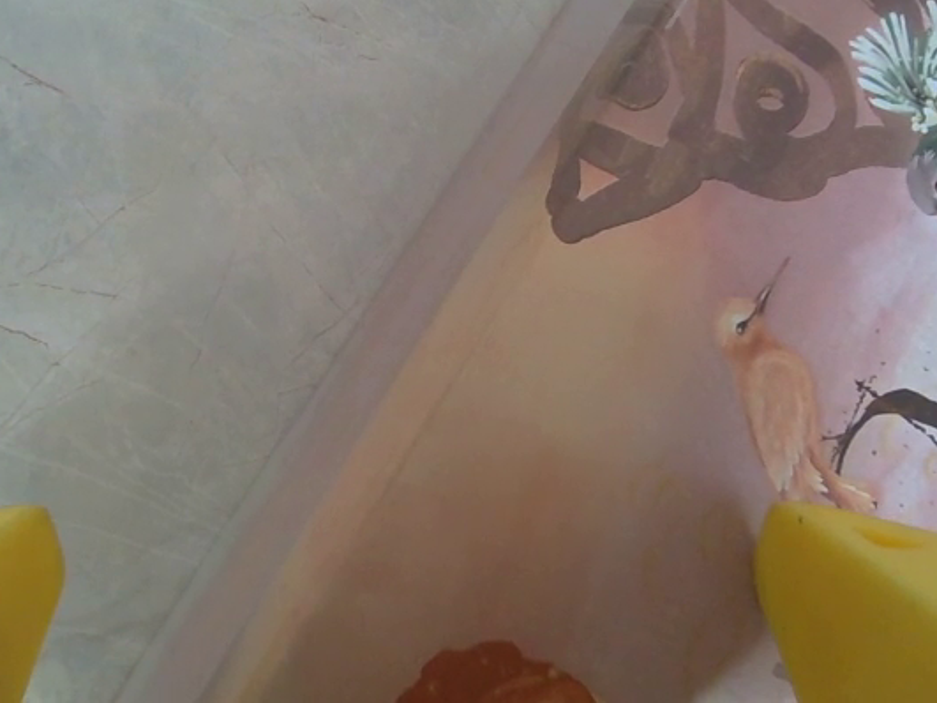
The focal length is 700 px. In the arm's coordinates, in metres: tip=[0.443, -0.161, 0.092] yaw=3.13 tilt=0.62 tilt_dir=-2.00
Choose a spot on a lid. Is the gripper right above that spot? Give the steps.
Lid: pixel (694, 438)
Spot straight below the gripper: (407, 543)
Gap right in the picture: about 0.037 m
Gap up in the picture: about 0.013 m
Picture right, in the arm's axes = (cos(yaw), sin(yaw)) = (cos(3.13), sin(3.13)) = (-1.000, 0.012)
Picture up, in the arm's axes = (-sin(yaw), cos(yaw)) = (-0.012, -1.000)
Move = gap right * picture right + gap up * picture up = 0.037 * (-1.000, 0.012) + 0.013 * (-0.012, -1.000) = (-0.037, -0.013) m
Target = tip + move = (0.443, -0.161) + (-0.037, -0.013) = (0.406, -0.174) m
Distance to move = sqrt((-0.037)^2 + (-0.013)^2) = 0.039 m
Lined up (within 0.02 m)? 0.039 >= 0.02, so no
